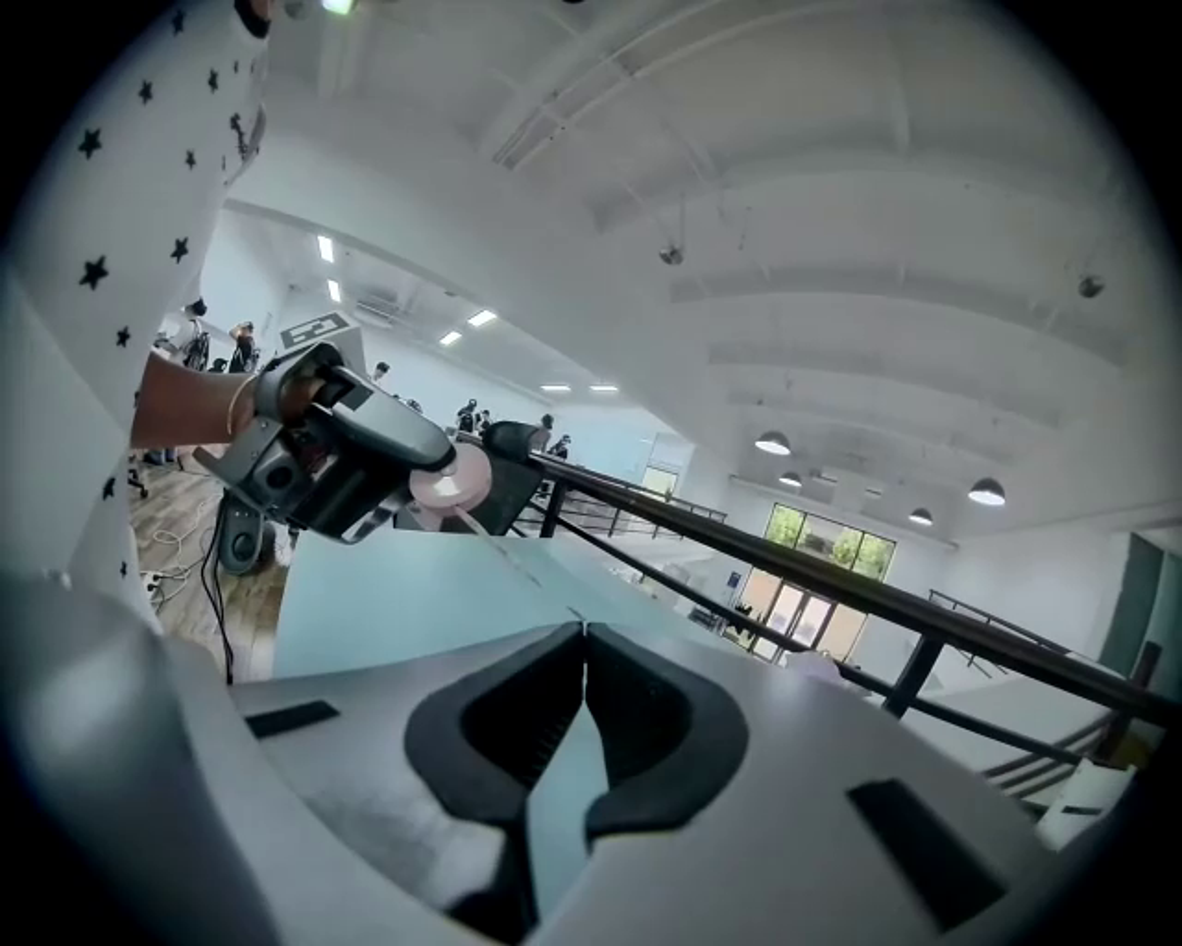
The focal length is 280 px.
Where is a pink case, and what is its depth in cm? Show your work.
Pixel: (449, 486)
Endpoints: (417, 507), (488, 460)
Apparent size = √((488 - 417)² + (507 - 460)²) = 85 px
Real size ≈ 5.0 cm
Depth = focal length · real size / apparent size = 280 · 5.0 / 85 = 16.5 cm
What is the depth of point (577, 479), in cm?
119.9
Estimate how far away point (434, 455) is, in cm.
14.9
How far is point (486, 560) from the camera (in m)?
0.677
